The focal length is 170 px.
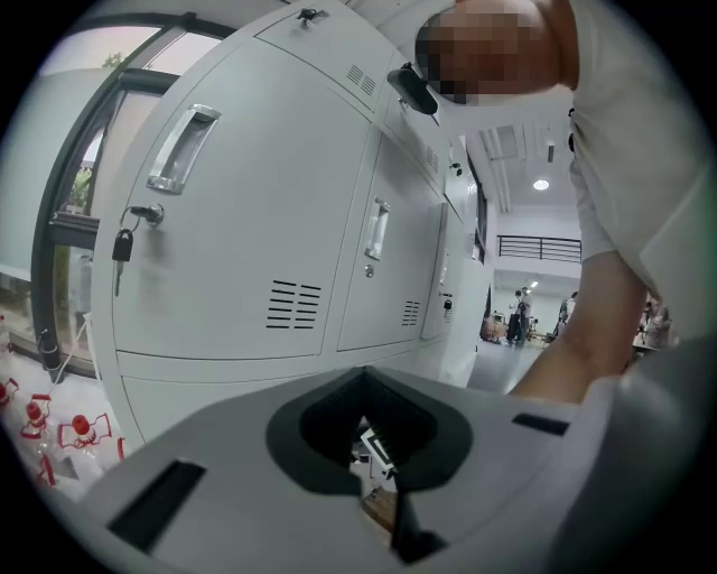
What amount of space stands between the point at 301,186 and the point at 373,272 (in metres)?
0.17

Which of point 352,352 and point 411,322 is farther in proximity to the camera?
point 411,322

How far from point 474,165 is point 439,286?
17.066 ft

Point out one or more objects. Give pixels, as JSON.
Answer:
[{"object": "hanging key", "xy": [120, 242]}, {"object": "handle", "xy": [180, 147]}]

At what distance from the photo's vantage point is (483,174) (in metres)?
3.65

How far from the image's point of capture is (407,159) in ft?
1.07

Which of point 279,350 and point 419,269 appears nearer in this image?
point 279,350

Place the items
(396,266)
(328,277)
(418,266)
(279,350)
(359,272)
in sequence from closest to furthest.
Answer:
(279,350) < (328,277) < (359,272) < (396,266) < (418,266)

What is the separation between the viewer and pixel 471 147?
2.96 meters

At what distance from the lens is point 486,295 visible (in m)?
0.99

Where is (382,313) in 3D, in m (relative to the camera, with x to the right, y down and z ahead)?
(0.042, 0.056, 0.327)

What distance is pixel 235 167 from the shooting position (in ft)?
0.44

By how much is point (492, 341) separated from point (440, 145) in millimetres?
5166

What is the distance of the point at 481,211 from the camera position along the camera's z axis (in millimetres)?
4289

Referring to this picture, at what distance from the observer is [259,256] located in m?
0.17

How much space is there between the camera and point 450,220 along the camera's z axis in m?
0.51

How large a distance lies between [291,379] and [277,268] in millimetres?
156

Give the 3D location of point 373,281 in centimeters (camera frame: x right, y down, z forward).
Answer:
(2.2, -0.5, 29.8)
